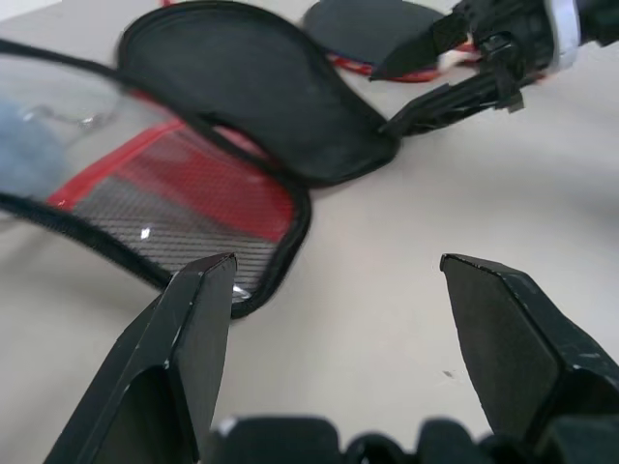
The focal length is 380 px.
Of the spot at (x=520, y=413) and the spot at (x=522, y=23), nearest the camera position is the spot at (x=520, y=413).
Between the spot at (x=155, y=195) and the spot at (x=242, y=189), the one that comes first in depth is the spot at (x=155, y=195).
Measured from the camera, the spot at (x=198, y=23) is 0.353 m away.
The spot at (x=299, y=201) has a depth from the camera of 0.245 m.
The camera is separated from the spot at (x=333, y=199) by 0.256 m.
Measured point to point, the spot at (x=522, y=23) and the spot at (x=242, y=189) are 0.189 m apart.
